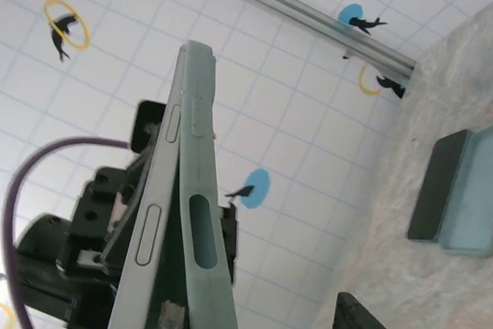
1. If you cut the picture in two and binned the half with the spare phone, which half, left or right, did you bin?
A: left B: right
B
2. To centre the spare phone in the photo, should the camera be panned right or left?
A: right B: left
A
